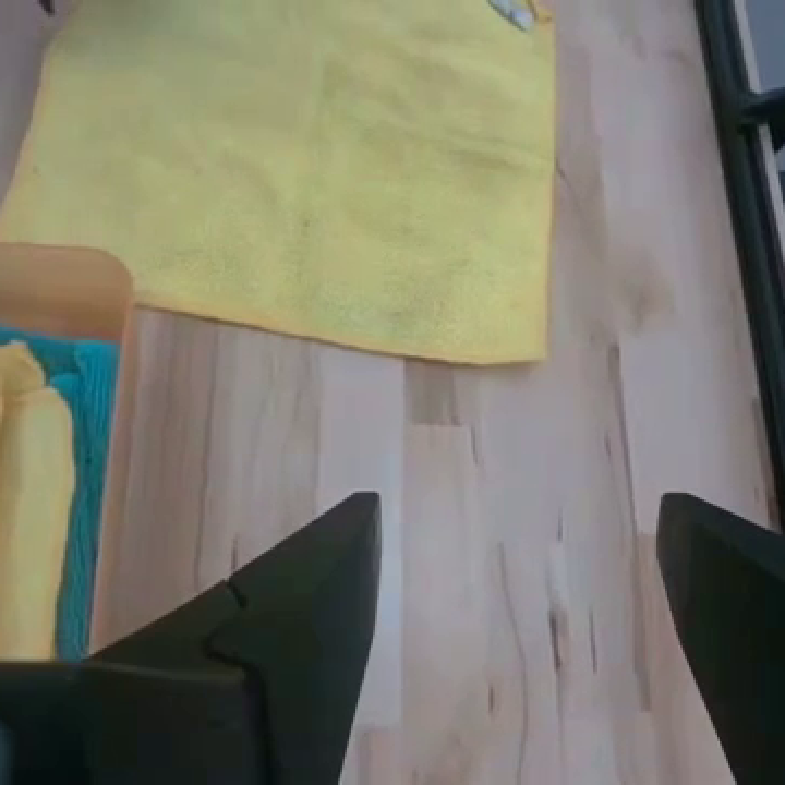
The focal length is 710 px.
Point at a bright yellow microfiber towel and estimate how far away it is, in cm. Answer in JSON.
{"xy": [288, 149], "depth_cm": 41.0}
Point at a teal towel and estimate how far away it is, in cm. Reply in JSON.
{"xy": [75, 360], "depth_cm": 31.1}
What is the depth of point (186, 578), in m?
0.329
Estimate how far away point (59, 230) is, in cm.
36.6
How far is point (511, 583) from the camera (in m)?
0.367
